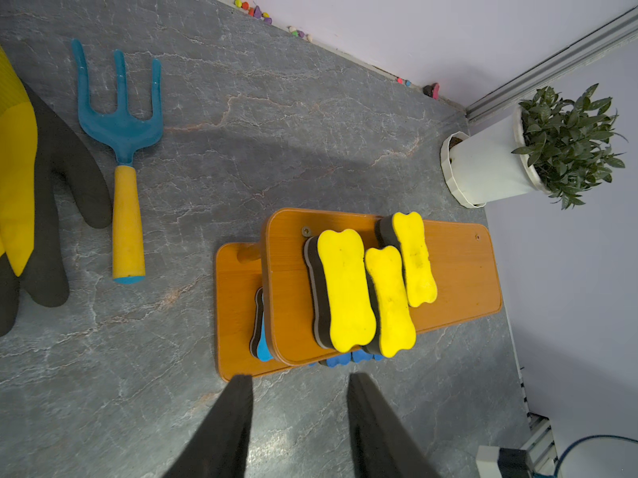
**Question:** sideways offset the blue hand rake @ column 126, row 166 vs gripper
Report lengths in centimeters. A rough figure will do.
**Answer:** 16 centimetres left

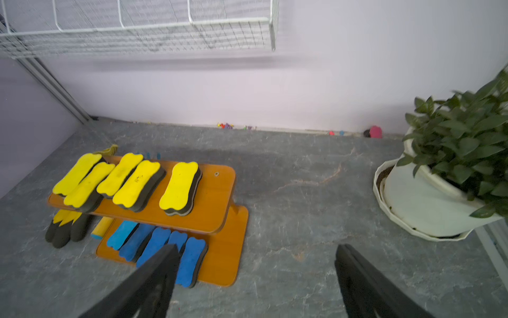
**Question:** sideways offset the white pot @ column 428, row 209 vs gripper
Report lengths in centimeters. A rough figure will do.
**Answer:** 27 centimetres right

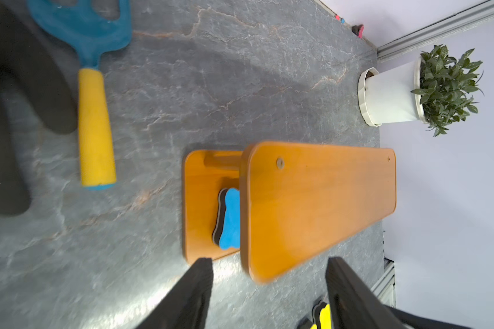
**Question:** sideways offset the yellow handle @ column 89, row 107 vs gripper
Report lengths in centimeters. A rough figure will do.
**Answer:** 16 centimetres left

